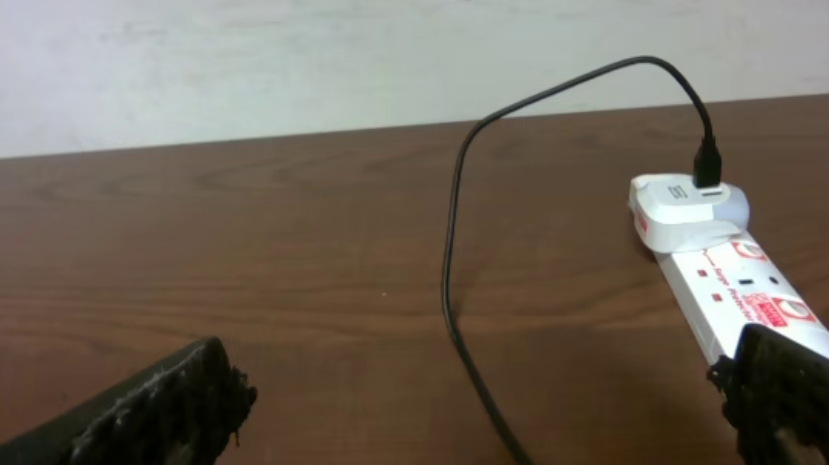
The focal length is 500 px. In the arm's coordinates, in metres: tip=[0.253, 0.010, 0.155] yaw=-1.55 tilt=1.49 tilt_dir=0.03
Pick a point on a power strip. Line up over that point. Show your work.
Power strip: at (736, 292)
Where the gripper would land: below the image
Offset right in the image ~ 0.146 m
Offset up in the image ~ 0.167 m
Image right, in the arm's axes = (cos(yaw), sin(yaw)) = (cos(-1.55), sin(-1.55)) = (0.021, -1.000)
Image up, in the arm's axes = (-sin(yaw), cos(yaw)) = (1.000, 0.021)
Move = offset right * image right + offset up * image up = 0.146 * (0.021, -1.000) + 0.167 * (1.000, 0.021) = (0.170, -0.142) m
Goal = tip + move = (0.253, 0.010) + (0.170, -0.142) = (0.423, -0.132) m
Length of the move = sqrt(0.170**2 + (-0.142)**2) = 0.222 m
Lined up before moving (within 0.02 m)? 0.222 >= 0.02, so no
